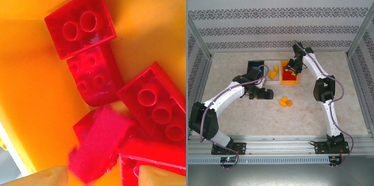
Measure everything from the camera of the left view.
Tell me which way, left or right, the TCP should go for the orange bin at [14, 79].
left
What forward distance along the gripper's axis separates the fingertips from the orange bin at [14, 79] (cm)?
approximately 3.7cm
